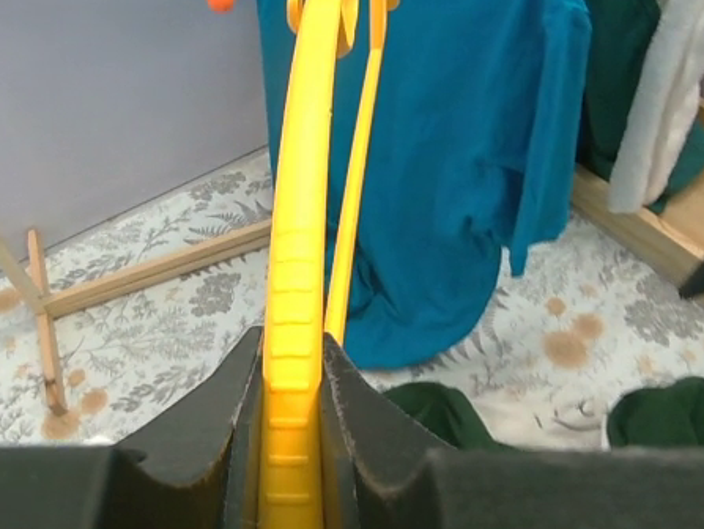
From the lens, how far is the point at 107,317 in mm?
705

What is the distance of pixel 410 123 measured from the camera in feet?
1.838

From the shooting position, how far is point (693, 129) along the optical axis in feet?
2.564

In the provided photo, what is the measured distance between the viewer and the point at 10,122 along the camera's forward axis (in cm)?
66.9

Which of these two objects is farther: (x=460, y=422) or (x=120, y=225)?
(x=120, y=225)

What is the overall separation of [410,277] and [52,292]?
1.428 ft

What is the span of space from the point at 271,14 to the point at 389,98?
0.203 m

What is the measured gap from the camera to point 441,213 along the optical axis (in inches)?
22.39

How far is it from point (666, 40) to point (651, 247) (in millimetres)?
252

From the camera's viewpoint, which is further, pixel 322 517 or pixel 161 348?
pixel 161 348

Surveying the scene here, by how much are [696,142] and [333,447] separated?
32.80 inches

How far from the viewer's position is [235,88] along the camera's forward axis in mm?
827

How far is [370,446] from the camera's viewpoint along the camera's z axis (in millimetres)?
79

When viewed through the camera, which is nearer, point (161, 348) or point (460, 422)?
point (460, 422)

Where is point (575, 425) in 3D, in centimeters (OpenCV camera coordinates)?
(21.5, 15.6, 61.5)

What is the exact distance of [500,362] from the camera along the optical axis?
65.9cm

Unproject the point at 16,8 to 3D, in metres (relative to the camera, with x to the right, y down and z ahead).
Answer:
(-0.346, -0.264, 0.606)
